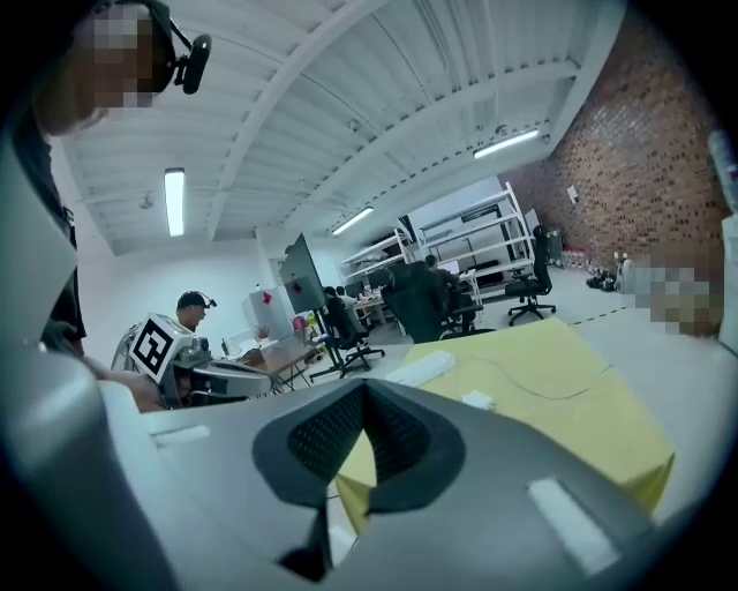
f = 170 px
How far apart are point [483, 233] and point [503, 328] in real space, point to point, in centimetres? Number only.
300.4
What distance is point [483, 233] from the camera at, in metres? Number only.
3.761
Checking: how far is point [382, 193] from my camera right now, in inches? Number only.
139.5
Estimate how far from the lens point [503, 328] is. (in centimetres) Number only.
181.6
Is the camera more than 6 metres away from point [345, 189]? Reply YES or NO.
NO
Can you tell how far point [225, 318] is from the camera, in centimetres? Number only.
236.3
